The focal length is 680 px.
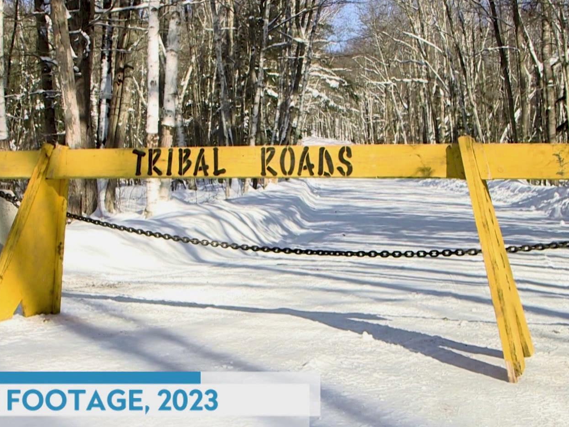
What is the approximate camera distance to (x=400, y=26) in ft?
145

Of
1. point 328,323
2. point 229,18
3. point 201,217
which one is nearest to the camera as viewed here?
point 328,323

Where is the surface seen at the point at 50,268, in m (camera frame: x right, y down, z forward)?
(-1.68, 0.39, 4.83)

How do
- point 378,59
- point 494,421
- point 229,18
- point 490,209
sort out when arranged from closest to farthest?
point 494,421
point 490,209
point 229,18
point 378,59

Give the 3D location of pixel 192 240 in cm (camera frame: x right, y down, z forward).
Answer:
(-67, 20, 495)

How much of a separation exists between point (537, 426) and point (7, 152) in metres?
3.87

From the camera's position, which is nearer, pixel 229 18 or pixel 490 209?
pixel 490 209

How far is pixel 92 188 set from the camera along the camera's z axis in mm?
13753

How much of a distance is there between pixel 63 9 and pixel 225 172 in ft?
29.1

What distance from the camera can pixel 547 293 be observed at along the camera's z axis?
6377 millimetres

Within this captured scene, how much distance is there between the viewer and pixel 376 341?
4261mm

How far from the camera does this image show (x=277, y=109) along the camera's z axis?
29519 mm

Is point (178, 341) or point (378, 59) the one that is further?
point (378, 59)

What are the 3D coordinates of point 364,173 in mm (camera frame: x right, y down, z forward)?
(473, -241, 4113)

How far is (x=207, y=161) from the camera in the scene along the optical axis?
4.41m

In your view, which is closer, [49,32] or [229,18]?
[49,32]

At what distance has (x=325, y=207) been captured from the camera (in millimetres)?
21561

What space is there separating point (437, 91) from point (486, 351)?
159 ft

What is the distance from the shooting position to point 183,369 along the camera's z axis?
3.52 m

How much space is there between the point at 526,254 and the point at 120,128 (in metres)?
10.9

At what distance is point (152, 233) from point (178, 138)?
62.8ft

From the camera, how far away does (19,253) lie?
4.55m

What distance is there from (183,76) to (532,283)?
35.5 m
